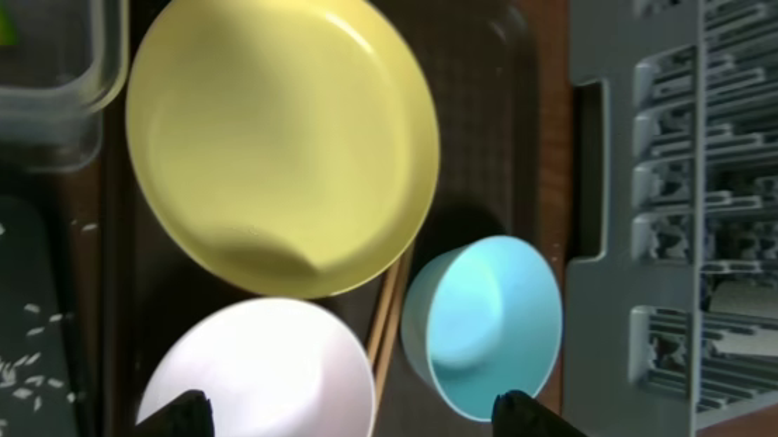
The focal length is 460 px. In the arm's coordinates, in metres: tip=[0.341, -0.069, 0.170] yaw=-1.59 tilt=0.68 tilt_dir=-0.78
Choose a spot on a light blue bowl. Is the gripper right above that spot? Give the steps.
Light blue bowl: pixel (483, 314)
Where the gripper would land: (206, 328)
Gap right in the picture ≈ 0.215 m
Gap up in the picture ≈ -0.006 m (measured in the arm's xy plane; from this camera angle, the point appears above the landing spot)
Picture right, in the arm's axes = (cos(yaw), sin(yaw)) = (cos(-1.59), sin(-1.59)) = (-0.019, -1.000)
Picture up, in the arm's axes = (-sin(yaw), cos(yaw)) = (1.000, -0.019)
Move = gap right × picture right + gap up × picture up = 0.215 × (-0.019, -1.000) + (-0.006) × (1.000, -0.019) = (-0.010, -0.215) m
New position = tip + move = (0.341, -0.069) + (-0.010, -0.215) = (0.331, -0.284) m
Length of the move = √((-0.010)² + (-0.215)²) = 0.215 m
Lined up (within 0.02 m)? 0.215 ≥ 0.02, so no
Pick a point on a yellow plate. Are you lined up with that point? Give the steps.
Yellow plate: pixel (284, 132)
Where the gripper would land: (206, 328)
Gap right in the picture ≈ 0.050 m
Gap up in the picture ≈ 0.109 m
Picture right, in the arm's axes = (cos(yaw), sin(yaw)) = (cos(-1.59), sin(-1.59)) = (-0.019, -1.000)
Picture up, in the arm's axes = (-sin(yaw), cos(yaw)) = (1.000, -0.019)
Move = gap right × picture right + gap up × picture up = 0.050 × (-0.019, -1.000) + 0.109 × (1.000, -0.019) = (0.108, -0.052) m
New position = tip + move = (0.341, -0.069) + (0.108, -0.052) = (0.449, -0.121) m
Length of the move = √(0.108² + (-0.052)²) = 0.120 m
Lined up (within 0.02 m)? 0.120 ≥ 0.02, so no
